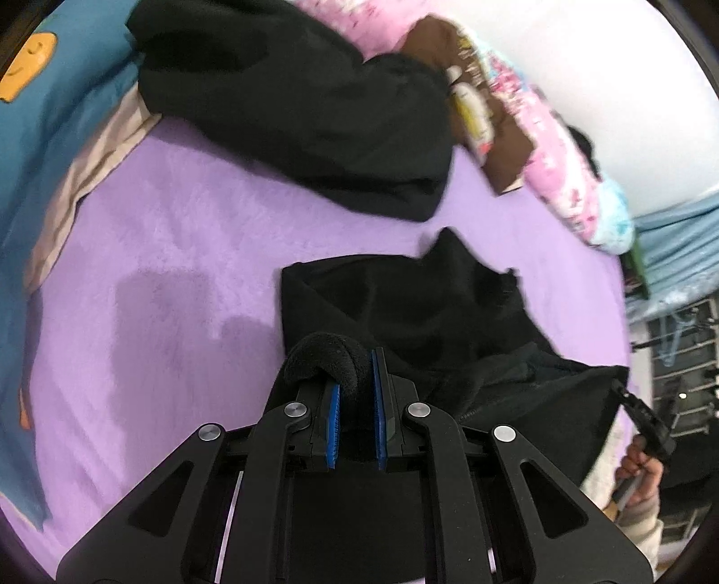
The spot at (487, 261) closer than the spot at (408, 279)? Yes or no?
no
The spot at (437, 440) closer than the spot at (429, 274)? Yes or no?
yes
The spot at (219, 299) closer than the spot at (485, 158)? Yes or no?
yes
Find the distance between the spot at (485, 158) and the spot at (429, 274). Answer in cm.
38.1 cm
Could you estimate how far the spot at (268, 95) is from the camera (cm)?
18.3 cm
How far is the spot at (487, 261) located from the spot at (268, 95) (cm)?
40.7 cm
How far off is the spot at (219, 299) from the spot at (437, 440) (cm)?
22.1 cm
